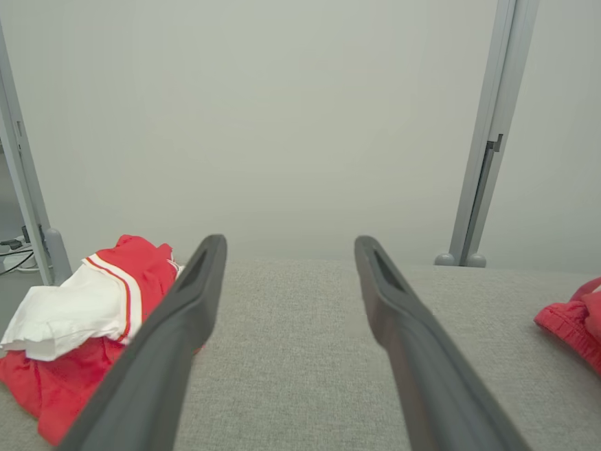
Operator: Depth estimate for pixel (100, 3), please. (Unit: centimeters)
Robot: Estimated at 61.7 cm.
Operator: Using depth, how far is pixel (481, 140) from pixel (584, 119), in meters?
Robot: Just about 0.189 m.
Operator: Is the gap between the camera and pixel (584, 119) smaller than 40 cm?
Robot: No.
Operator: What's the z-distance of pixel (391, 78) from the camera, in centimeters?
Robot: 61.9 cm from the camera.
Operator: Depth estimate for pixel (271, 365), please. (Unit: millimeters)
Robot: Close to 280 mm.
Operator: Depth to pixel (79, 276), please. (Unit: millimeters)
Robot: The depth is 328 mm.
